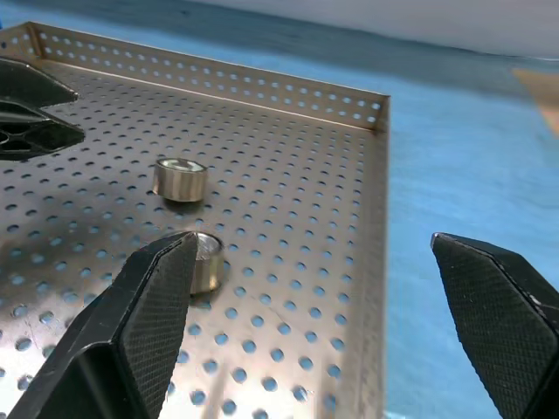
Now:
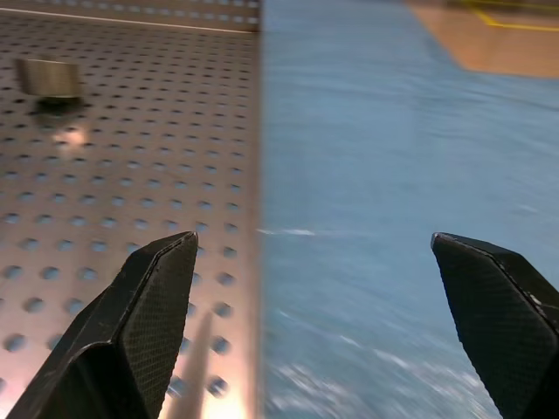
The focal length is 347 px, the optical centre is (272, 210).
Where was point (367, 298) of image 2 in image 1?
out of view
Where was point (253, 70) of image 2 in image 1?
[371, 180]
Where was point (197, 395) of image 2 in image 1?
out of view
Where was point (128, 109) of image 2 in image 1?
[244, 215]
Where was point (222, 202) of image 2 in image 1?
[330, 365]
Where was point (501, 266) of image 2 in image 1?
on the gripper
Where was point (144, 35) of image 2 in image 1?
[266, 123]
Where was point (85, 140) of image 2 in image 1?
hidden
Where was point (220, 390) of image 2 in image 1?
out of view
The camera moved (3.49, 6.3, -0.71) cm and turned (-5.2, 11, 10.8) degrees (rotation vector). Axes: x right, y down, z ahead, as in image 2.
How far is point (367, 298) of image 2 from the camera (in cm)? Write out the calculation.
Same point in image 1: out of view, so can't triangulate
Depth by eye: about 15.5 cm
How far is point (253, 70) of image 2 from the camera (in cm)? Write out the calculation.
Same point in image 1: (371, 180)
Lens distortion: small
Corrected for the turn = (371, 180) rotated by (5.2, -11, -10.8) degrees = (293, 138)
Shift in y = 138 - 70 = 68 px
Pixels from centre = 138 - 210 = -72 px
Depth = (focal length * move down - pixels from centre * move ahead) / shift = (347 * 6.3 - (-72) * (-0.71)) / 68 = (2186.1 - 51.12) / 68 = 2134.98 / 68 = 31.4 cm
